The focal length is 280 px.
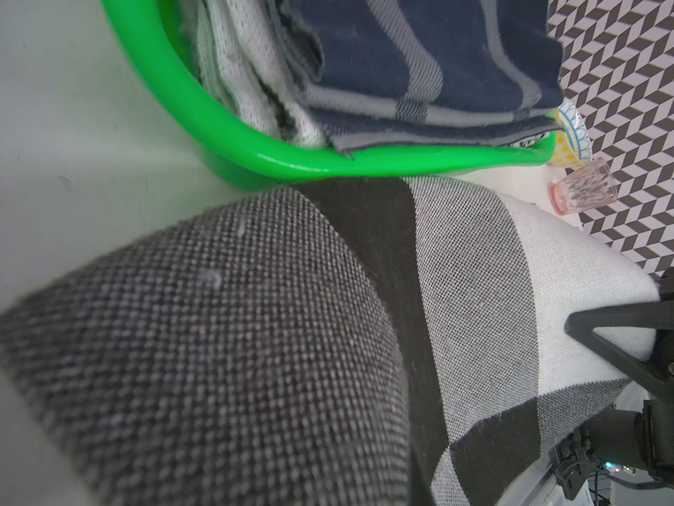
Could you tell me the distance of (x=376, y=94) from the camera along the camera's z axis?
0.484 ft

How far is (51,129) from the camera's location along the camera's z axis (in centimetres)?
16.5

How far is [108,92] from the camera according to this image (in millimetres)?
183

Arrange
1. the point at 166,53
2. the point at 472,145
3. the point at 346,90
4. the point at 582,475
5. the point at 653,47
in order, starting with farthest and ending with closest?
the point at 653,47, the point at 582,475, the point at 472,145, the point at 346,90, the point at 166,53

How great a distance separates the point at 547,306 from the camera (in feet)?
0.591

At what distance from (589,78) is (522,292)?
0.642 metres

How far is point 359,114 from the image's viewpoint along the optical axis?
0.150 m

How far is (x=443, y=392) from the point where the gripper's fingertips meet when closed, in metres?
0.087

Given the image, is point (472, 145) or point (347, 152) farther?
point (472, 145)

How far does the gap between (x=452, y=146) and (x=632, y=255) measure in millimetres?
585

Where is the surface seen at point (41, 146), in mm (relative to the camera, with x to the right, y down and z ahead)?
(-158, -53, 162)

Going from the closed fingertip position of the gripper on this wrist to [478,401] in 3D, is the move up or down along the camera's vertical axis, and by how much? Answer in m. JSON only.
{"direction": "down", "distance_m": 0.033}

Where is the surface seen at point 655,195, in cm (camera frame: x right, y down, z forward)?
(57.4, -9.8, 48.1)

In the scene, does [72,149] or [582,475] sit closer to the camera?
[72,149]

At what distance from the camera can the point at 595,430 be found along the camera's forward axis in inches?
13.08

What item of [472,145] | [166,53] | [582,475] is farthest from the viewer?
[582,475]

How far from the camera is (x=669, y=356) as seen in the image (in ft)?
0.580

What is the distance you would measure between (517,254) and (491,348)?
0.060m

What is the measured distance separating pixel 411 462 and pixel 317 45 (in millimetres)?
143

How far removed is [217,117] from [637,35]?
0.770 meters

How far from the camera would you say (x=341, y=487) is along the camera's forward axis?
0.054 m

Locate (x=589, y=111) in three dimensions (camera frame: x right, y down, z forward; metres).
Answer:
(0.511, -0.267, 0.552)

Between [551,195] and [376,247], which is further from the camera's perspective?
[551,195]

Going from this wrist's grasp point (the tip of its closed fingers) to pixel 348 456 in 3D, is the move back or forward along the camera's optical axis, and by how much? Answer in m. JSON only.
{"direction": "back", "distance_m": 0.036}

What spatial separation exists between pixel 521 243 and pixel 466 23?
15.6 cm

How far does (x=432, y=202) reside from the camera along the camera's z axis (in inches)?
6.77

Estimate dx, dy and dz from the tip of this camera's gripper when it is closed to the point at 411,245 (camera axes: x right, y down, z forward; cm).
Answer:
(3.7, -5.7, 6.2)
